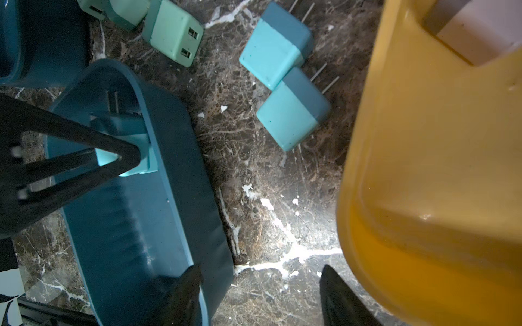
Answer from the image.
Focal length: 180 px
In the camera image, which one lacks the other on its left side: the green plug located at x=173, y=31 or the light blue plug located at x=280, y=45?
The green plug

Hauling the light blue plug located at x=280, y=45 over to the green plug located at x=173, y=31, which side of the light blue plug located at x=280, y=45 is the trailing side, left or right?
Right

